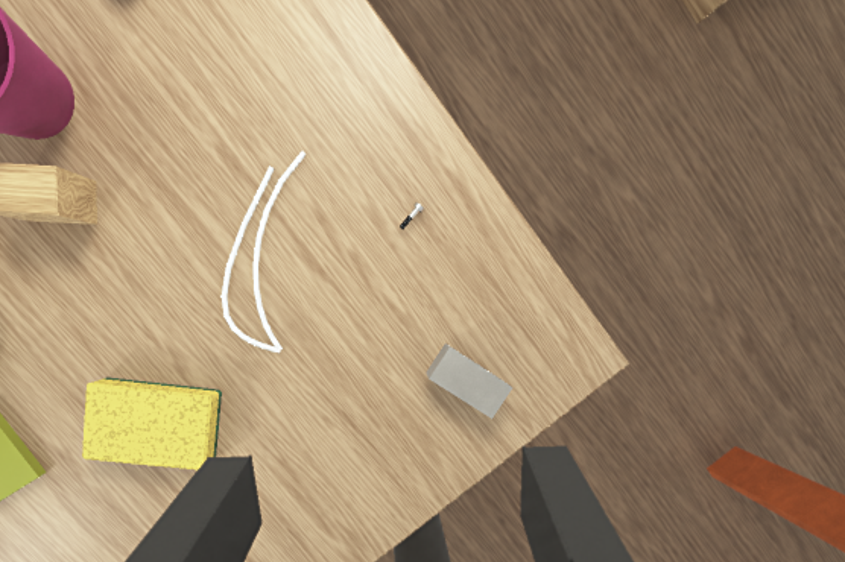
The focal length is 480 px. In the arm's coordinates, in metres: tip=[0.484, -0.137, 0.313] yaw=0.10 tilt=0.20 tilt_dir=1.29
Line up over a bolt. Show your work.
Bolt: pixel (412, 214)
Spot straight below the gripper: (386, 347)
Offset right in the picture ~ 0.026 m
Offset up in the picture ~ 0.108 m
Picture right, in the arm's axes = (cos(yaw), sin(yaw)) = (cos(0.10), sin(0.10)) = (0.995, 0.100)
Picture up, in the arm's axes = (-sin(yaw), cos(yaw)) = (-0.100, 0.995)
Move = offset right * picture right + offset up * picture up = 0.026 * (0.995, 0.100) + 0.108 * (-0.100, 0.995) = (0.015, 0.110) m
Goal = tip + move = (0.484, -0.137) + (0.015, 0.110) = (0.499, -0.027) m
Distance to move = sqrt(0.015**2 + 0.110**2) = 0.111 m
Lined up before the move (within 0.02 m)? 0.111 >= 0.02, so no
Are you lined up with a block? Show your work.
Block: pixel (468, 380)
Spot straight below the gripper: (386, 347)
Offset right in the picture ~ 0.064 m
Offset up in the picture ~ -0.025 m
Picture right, in the arm's axes = (cos(yaw), sin(yaw)) = (cos(0.10), sin(0.10)) = (0.995, 0.100)
Picture up, in the arm's axes = (-sin(yaw), cos(yaw)) = (-0.100, 0.995)
Move = offset right * picture right + offset up * picture up = 0.064 * (0.995, 0.100) + (-0.025) * (-0.100, 0.995) = (0.066, -0.018) m
Goal = tip + move = (0.484, -0.137) + (0.066, -0.018) = (0.550, -0.155) m
Distance to move = sqrt(0.066**2 + (-0.018)**2) = 0.068 m
Lined up (within 0.02 m)? 0.068 >= 0.02, so no
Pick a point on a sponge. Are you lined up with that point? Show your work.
Sponge: pixel (151, 423)
Spot straight below the gripper: (386, 347)
Offset right in the picture ~ -0.185 m
Offset up in the picture ~ -0.047 m
Picture right, in the arm's axes = (cos(yaw), sin(yaw)) = (cos(0.10), sin(0.10)) = (0.995, 0.100)
Picture up, in the arm's axes = (-sin(yaw), cos(yaw)) = (-0.100, 0.995)
Move = offset right * picture right + offset up * picture up = -0.185 * (0.995, 0.100) + (-0.047) * (-0.100, 0.995) = (-0.179, -0.065) m
Goal = tip + move = (0.484, -0.137) + (-0.179, -0.065) = (0.305, -0.202) m
Distance to move = sqrt((-0.179)**2 + (-0.065)**2) = 0.190 m
Lined up (within 0.02 m)? 0.190 >= 0.02, so no
